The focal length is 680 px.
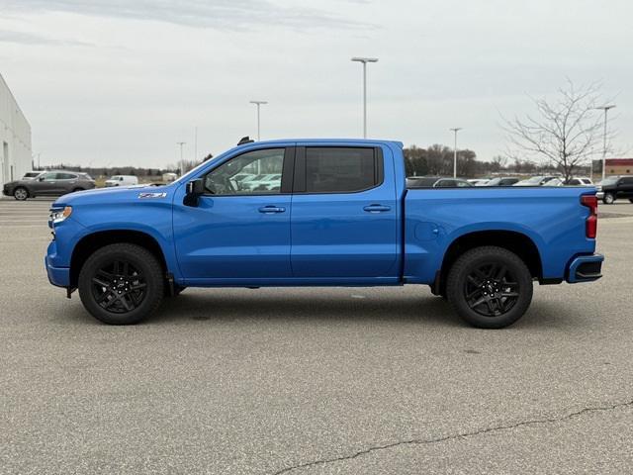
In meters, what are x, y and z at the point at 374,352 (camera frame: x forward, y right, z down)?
(5.84, 0.49, 0.98)

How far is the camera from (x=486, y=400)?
15.1ft

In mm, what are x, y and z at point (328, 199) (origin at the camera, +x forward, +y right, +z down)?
(6754, 122, -377)

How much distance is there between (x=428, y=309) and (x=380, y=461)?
4.26 metres

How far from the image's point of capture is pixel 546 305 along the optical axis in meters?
8.05

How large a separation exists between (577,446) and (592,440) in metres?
0.15

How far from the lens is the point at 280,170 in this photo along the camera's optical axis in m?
6.92

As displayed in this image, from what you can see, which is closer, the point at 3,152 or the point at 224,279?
the point at 224,279

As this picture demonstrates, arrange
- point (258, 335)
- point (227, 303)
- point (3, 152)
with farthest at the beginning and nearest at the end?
1. point (3, 152)
2. point (227, 303)
3. point (258, 335)

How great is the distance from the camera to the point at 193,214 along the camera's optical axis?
6738mm

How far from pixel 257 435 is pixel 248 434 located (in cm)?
5

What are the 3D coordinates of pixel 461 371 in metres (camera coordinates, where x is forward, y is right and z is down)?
(5.29, 1.12, 1.04)

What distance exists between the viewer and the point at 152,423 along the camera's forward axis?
4176 mm

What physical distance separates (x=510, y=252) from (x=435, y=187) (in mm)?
985

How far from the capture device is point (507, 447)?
12.5 feet

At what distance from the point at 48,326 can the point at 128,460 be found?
3616 mm

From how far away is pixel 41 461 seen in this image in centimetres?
362

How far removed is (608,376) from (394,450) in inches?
89.1

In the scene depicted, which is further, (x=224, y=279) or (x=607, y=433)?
(x=224, y=279)

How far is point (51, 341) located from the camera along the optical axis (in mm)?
6191

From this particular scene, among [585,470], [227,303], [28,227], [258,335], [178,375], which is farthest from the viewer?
[28,227]

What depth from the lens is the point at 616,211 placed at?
30203 millimetres
